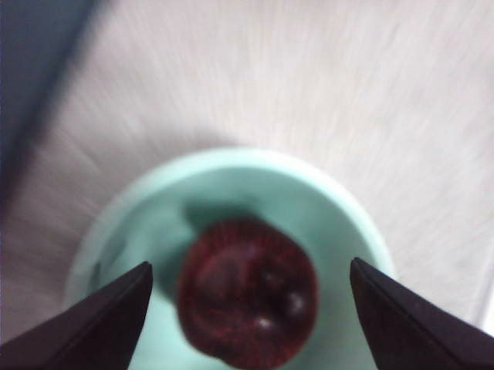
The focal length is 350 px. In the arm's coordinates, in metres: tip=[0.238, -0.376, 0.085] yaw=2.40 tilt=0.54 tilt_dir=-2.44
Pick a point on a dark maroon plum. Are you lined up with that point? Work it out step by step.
Dark maroon plum: at (248, 300)
Spot straight below the gripper: (252, 267)
Gap right in the image ≈ -0.001 m
Gap up in the image ≈ -0.012 m
Image right, in the arm's axes = (cos(yaw), sin(yaw)) = (cos(2.40), sin(2.40)) = (-0.737, 0.675)
Image up, in the arm's axes = (-sin(yaw), cos(yaw)) = (-0.675, -0.737)
Move = gap right × image right + gap up × image up = -0.001 × (-0.737, 0.675) + (-0.012) × (-0.675, -0.737) = (0.009, 0.008) m
Goal = tip + move = (0.238, -0.376) + (0.009, 0.008) = (0.247, -0.368) m
Length of the move = √(0.009² + 0.008²) = 0.012 m
Lined up (within 0.02 m)? 0.012 < 0.02, so yes
